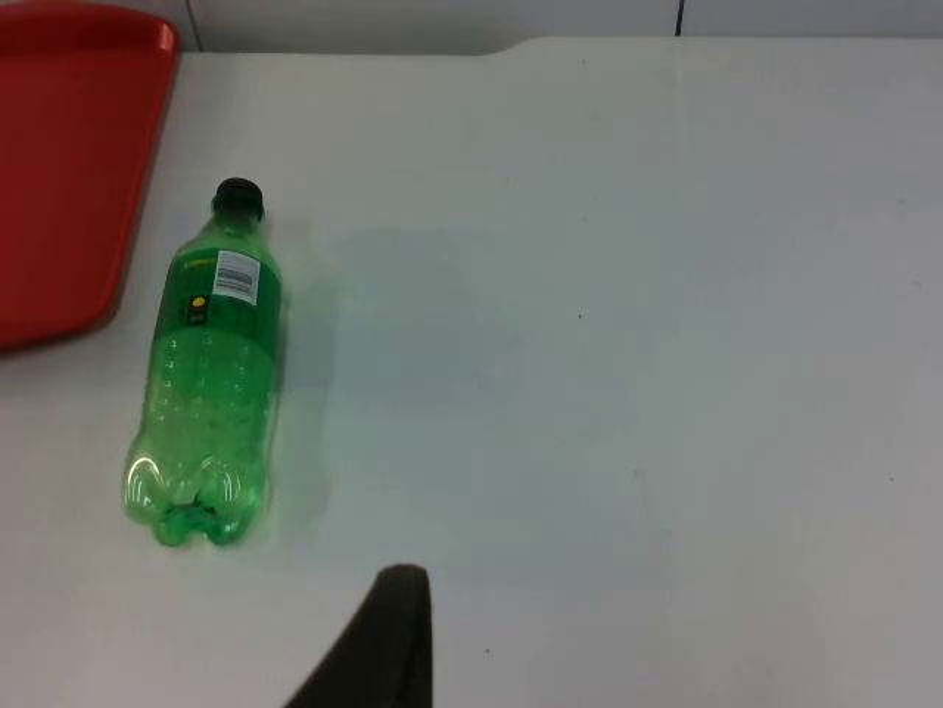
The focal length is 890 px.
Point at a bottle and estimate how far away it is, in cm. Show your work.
Location: (211, 385)
Endpoints: (151, 355), (281, 371)
Size in the image = √((281 - 151)² + (371 - 355)²) = 131 px
Real size ≈ 6.7 cm
Depth = focal length · real size / size in the image = 890 · 6.7 / 131 = 45.5 cm
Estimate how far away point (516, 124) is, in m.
0.657
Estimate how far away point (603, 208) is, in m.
0.594
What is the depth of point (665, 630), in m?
0.407
